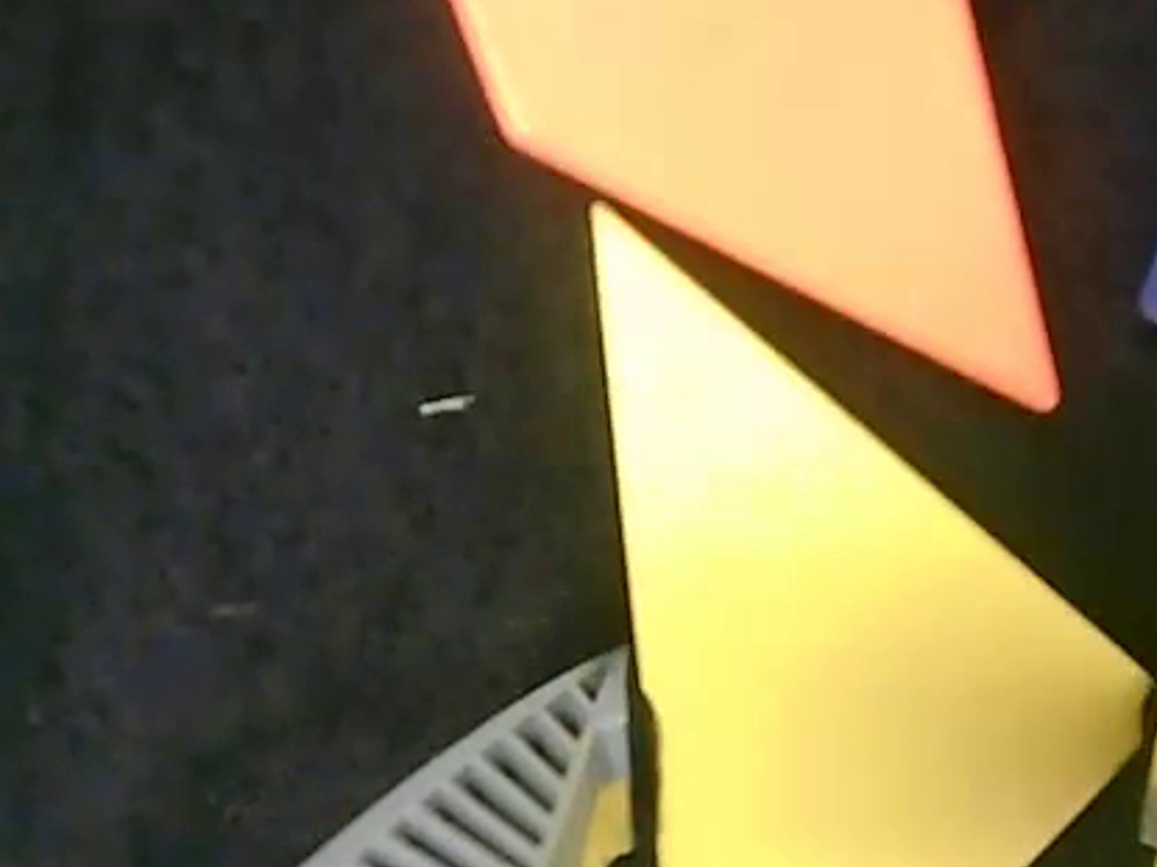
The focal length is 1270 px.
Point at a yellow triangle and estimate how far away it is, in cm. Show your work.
Pixel: (885, 712)
Edge pixels: (648, 693), (1114, 644)
Apparent size = √((1114 − 648)² + (693 − 644)²) = 469 px
Actual size ≈ 4.2 cm
Distance from the camera = focal length × actual size / apparent size = 1270 × 4.2 / 469 = 11.4 cm
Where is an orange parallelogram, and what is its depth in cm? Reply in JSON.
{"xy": [701, 34], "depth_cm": 9.5}
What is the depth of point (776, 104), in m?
0.097
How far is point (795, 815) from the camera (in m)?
0.117
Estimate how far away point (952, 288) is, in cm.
10.3
